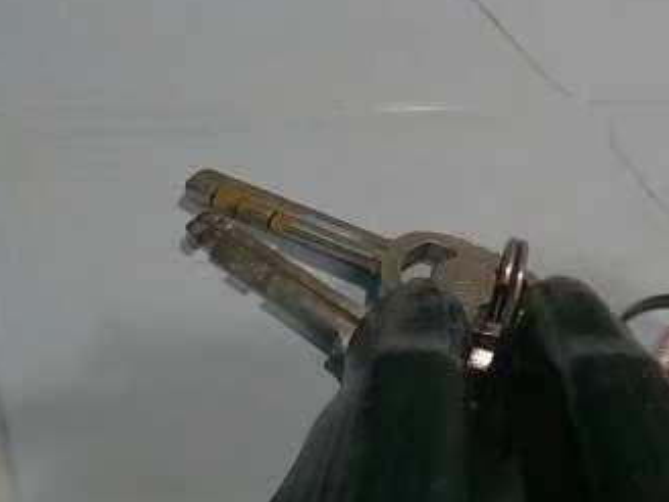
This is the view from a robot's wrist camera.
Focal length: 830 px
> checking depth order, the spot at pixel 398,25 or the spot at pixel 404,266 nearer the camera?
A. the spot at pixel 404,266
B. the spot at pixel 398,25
A
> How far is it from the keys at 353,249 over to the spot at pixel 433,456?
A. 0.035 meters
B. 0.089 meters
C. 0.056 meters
C
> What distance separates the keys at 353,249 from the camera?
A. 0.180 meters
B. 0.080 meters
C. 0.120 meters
C
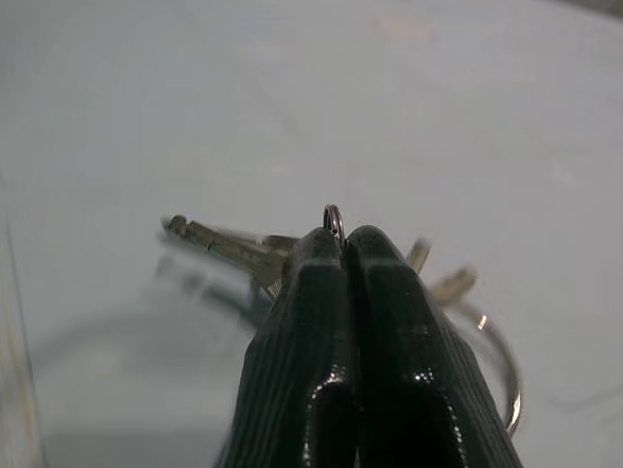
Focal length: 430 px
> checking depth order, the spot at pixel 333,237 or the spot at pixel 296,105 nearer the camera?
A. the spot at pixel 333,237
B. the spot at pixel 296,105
A
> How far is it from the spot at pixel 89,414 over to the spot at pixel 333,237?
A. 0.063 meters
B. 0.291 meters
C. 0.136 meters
A
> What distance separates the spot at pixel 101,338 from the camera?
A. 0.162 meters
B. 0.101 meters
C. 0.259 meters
B
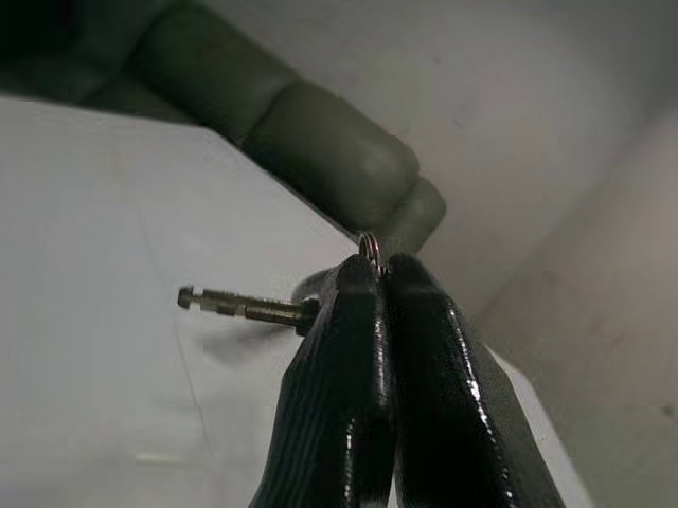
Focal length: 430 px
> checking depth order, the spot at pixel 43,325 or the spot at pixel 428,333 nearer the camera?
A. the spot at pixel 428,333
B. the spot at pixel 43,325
A
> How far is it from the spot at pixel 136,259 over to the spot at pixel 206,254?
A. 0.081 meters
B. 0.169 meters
A
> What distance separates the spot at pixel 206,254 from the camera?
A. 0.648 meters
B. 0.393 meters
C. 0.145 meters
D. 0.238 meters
B
